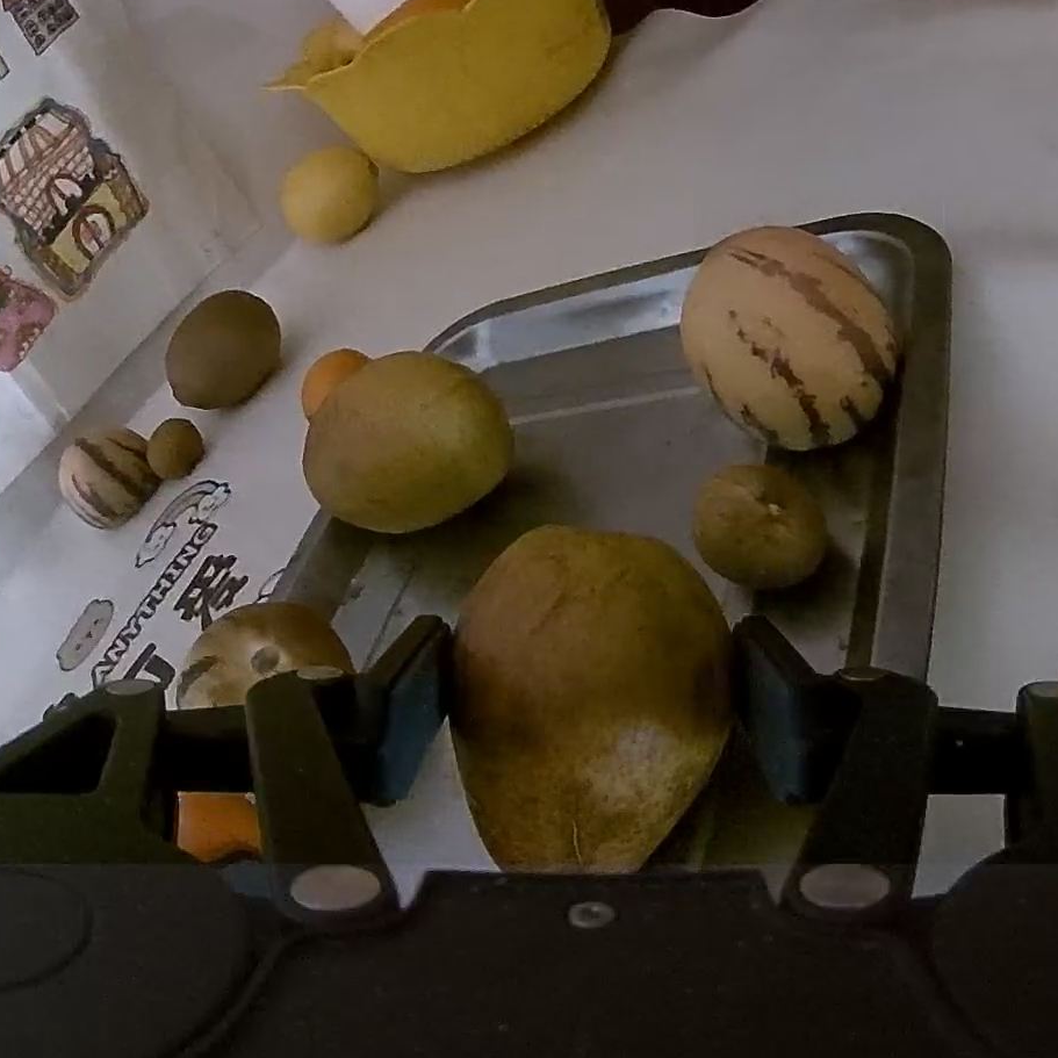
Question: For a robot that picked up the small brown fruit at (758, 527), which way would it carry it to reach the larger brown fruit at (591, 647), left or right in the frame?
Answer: left

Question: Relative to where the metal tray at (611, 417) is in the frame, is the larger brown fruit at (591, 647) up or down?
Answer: down

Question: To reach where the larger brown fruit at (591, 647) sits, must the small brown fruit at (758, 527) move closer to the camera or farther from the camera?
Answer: closer

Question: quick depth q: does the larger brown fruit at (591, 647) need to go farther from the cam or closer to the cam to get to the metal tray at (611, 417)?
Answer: farther

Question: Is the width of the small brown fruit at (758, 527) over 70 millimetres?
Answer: No.

